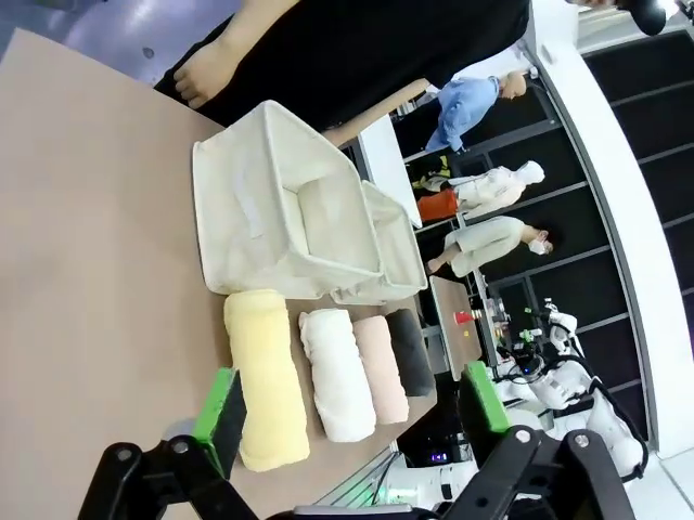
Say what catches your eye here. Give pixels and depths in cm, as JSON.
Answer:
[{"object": "yellow towel", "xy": [264, 376], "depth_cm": 42.3}]

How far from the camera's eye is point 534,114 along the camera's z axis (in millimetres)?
4302

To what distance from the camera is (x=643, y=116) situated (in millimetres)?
3470

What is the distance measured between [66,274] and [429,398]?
103.6cm

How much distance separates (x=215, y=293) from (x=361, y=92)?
478mm

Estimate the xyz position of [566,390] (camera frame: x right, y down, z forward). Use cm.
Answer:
(68.8, 38.8, 105.5)

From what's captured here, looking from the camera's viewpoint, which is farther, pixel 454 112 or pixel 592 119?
pixel 592 119

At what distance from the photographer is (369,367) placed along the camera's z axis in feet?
2.411

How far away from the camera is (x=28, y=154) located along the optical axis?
0.276 meters

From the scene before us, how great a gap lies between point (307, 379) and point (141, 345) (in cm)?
29.9

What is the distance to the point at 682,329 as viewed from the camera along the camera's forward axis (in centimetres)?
302.2

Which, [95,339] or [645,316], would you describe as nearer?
[95,339]

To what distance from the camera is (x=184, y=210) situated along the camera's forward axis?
466 millimetres

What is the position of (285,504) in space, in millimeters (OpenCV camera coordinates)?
(-80, 314, 450)

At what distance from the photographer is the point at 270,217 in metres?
0.437

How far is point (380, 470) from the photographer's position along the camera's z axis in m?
1.004

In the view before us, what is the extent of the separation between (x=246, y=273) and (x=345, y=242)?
26.4cm

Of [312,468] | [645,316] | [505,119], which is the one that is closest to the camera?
[312,468]
